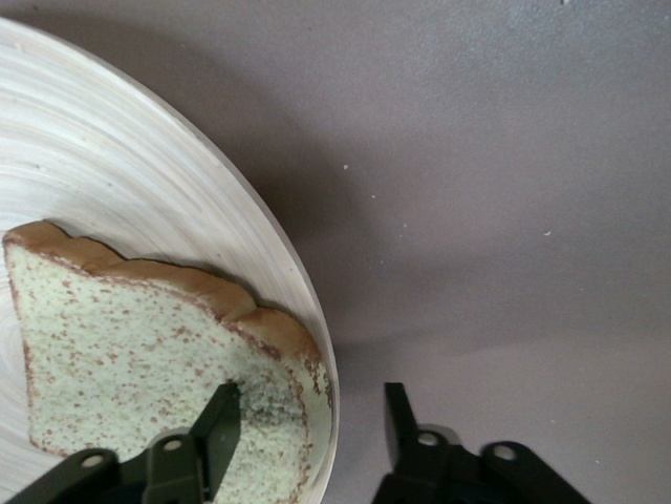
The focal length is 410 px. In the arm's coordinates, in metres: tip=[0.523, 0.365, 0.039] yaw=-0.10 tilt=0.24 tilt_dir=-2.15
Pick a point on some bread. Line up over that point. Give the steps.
Bread: at (131, 341)
Spot straight below the gripper: (311, 401)
Offset right in the picture ≈ -0.062 m
Offset up in the picture ≈ 0.032 m
Picture right, in the arm's axes = (cos(yaw), sin(yaw)) = (cos(-0.10), sin(-0.10)) = (0.995, -0.100)
Picture up, in the arm's axes = (-sin(yaw), cos(yaw)) = (0.100, 0.995)
Move = offset right × picture right + offset up × picture up = -0.062 × (0.995, -0.100) + 0.032 × (0.100, 0.995) = (-0.058, 0.038) m
Target = tip + move = (0.523, 0.365) + (-0.058, 0.038) = (0.465, 0.403) m
Distance to move = √((-0.058)² + 0.038²) = 0.069 m
Lined up before moving (within 0.02 m)? 0.069 ≥ 0.02, so no
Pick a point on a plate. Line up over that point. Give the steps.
Plate: at (101, 160)
Spot straight below the gripper: (311, 401)
Offset right in the picture ≈ -0.071 m
Offset up in the picture ≈ 0.095 m
Picture right, in the arm's axes = (cos(yaw), sin(yaw)) = (cos(-0.10), sin(-0.10)) = (0.995, -0.100)
Picture up, in the arm's axes = (-sin(yaw), cos(yaw)) = (0.100, 0.995)
Move = offset right × picture right + offset up × picture up = -0.071 × (0.995, -0.100) + 0.095 × (0.100, 0.995) = (-0.061, 0.102) m
Target = tip + move = (0.523, 0.365) + (-0.061, 0.102) = (0.462, 0.467) m
Distance to move = √((-0.061)² + 0.102²) = 0.119 m
Lined up before moving (within 0.02 m)? 0.119 ≥ 0.02, so no
